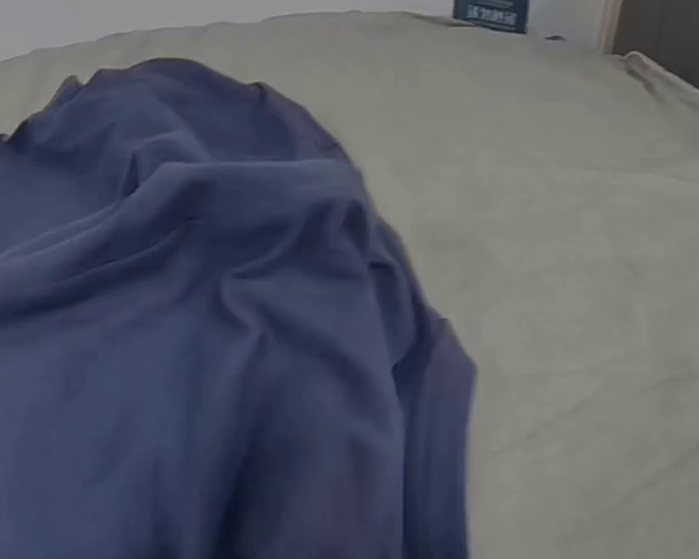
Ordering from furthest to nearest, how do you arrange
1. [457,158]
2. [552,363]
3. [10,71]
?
[10,71]
[457,158]
[552,363]

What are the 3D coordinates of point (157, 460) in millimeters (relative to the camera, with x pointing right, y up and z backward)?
(-72, -67, -161)

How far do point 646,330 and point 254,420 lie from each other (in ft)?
0.587

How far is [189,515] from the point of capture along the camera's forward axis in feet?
0.474

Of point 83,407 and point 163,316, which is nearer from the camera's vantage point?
point 83,407

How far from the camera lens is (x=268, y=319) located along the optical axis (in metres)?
0.204

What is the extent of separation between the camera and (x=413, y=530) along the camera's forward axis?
0.160m

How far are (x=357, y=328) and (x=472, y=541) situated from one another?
0.099m

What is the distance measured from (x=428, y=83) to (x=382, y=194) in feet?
0.791

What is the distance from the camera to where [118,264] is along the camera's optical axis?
0.727 feet

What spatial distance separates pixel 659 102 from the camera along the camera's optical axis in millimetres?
553

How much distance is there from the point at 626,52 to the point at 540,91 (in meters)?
0.624

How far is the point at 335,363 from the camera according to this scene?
0.190 metres

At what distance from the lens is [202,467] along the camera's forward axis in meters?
0.156

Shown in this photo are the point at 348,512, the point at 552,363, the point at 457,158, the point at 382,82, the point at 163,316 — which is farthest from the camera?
the point at 382,82

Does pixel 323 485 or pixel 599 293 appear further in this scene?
pixel 599 293

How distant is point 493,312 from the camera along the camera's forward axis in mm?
192

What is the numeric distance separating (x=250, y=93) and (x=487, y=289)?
0.834 ft

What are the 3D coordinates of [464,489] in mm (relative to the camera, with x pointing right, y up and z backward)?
(40, -66, -145)

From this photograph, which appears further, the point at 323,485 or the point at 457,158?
the point at 457,158

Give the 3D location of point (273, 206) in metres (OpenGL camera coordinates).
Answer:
(-0.036, 0.036, -0.234)

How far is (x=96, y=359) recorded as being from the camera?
192mm

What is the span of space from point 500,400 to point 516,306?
5.2 centimetres
